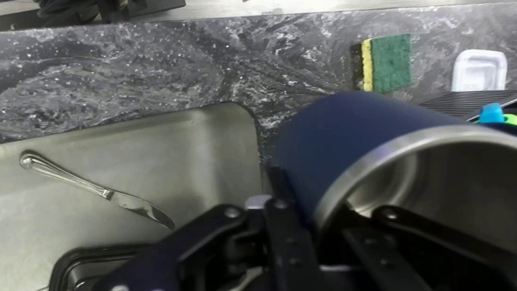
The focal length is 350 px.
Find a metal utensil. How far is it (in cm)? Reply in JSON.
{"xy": [32, 162], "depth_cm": 40.6}
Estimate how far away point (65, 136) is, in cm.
42.3
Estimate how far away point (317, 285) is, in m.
0.078
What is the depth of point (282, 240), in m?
0.098
